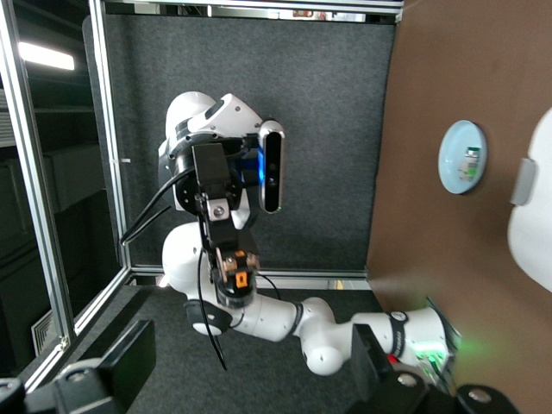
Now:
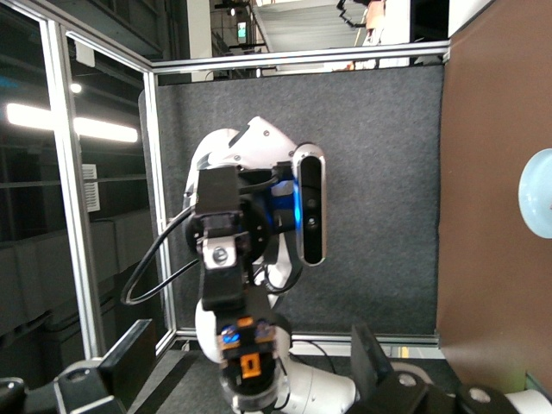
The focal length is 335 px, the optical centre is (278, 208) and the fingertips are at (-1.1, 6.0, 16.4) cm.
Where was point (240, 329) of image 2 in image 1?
[237, 258]
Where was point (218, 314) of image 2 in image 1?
[221, 249]
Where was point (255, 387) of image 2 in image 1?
[242, 293]
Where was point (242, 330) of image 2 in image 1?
[238, 258]
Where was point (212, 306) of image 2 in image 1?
[218, 245]
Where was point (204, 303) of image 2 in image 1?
[212, 243]
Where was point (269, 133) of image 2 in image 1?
[240, 108]
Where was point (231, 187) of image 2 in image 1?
[222, 162]
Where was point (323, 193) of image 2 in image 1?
[282, 158]
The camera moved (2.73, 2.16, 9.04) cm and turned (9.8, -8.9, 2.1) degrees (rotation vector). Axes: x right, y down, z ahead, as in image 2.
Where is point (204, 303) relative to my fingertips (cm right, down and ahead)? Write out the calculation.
Same point in image 1: (212, 243)
Lens distortion: small
With the camera's turn undone = (212, 243) rotated by (-9.8, 8.9, -2.1) degrees = (266, 303)
Shift in x = 266 - 204 = 62 px
Pixels from centre = 266 - 278 = -12 px
Depth = (focal length * move right - pixels from centre * move ahead) / shift = (335 * 2.73 - (-12) * 9.04) / 62 = (914.55 - (-108.48)) / 62 = 1023.03 / 62 = 16.5 cm
Right of the camera = (x - centre x) * depth / focal length = (204 - 278) * 16.5 / 335 = -3.6 cm
Down from the camera = (y - centre y) * depth / focal length = (303 - 208) * 16.5 / 335 = 4.7 cm
Offset = (right, down, depth) - fingertips = (-3.6, 4.7, 16.5) - (-1.1, 6.0, 16.4) = (-2.5, -1.3, 0.1) cm
Would the fingertips close on that exact spot? maybe
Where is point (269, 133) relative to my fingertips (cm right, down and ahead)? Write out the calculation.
Same point in image 1: (240, 108)
Lens distortion: small
With the camera's turn undone = (240, 108) rotated by (-9.8, 8.9, -2.1) degrees = (290, 169)
Shift in y = 169 - 133 = 36 px
Pixels from centre = 169 - 208 = -39 px
Depth = (focal length * move down - pixels from centre * move ahead) / shift = (335 * 2.16 - (-39) * 9.04) / 36 = (723.6 - (-352.56)) / 36 = 1076.16 / 36 = 29.9 cm
Right of the camera = (x - centre x) * depth / focal length = (269 - 278) * 29.9 / 335 = -0.8 cm
Down from the camera = (y - centre y) * depth / focal length = (133 - 208) * 29.9 / 335 = -6.7 cm
Offset = (right, down, depth) - fingertips = (-0.8, -6.7, 29.9) - (-1.1, 6.0, 16.4) = (0.3, -12.7, 13.5) cm
Would the fingertips close on that exact spot? no
